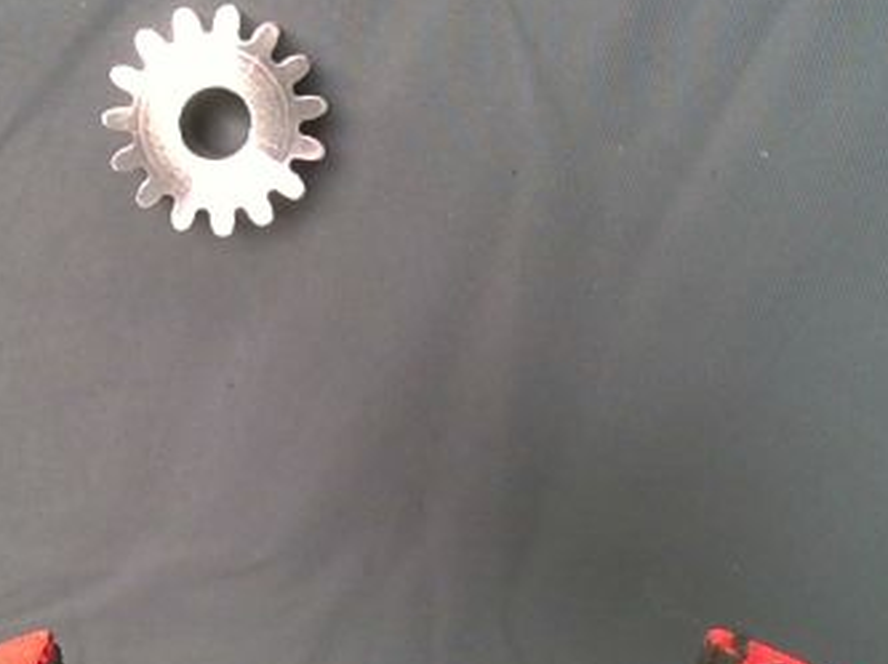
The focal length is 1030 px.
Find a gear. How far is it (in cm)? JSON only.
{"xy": [204, 60], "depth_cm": 23.7}
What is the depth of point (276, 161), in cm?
24.5
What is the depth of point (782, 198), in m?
0.25
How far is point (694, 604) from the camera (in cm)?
28.8
